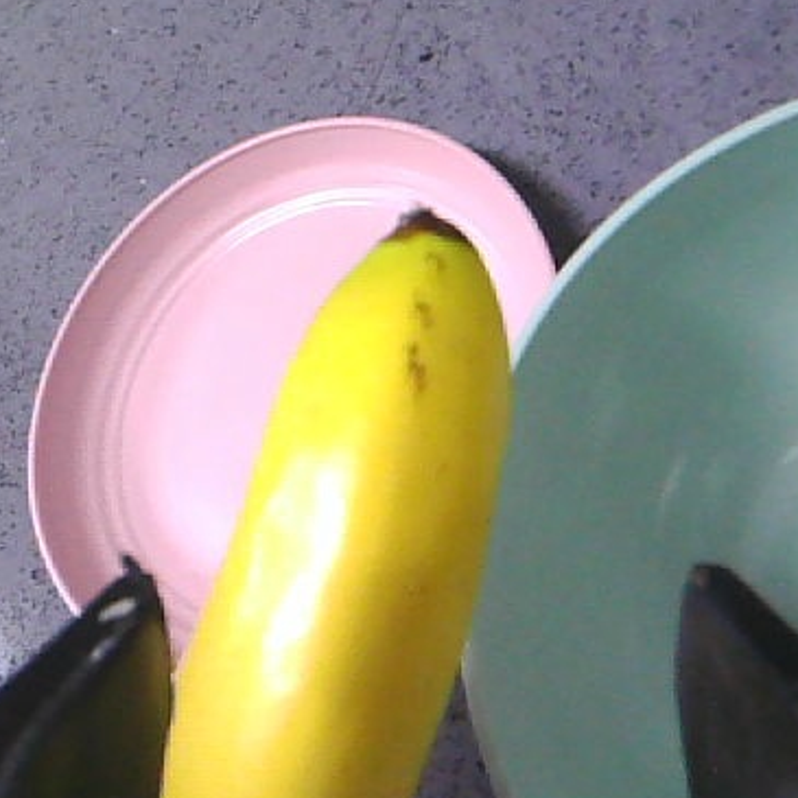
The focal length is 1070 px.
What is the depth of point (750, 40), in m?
0.350
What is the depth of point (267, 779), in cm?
14.3
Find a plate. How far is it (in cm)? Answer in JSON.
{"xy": [175, 342], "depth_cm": 39.5}
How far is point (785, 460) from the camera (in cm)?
27.5
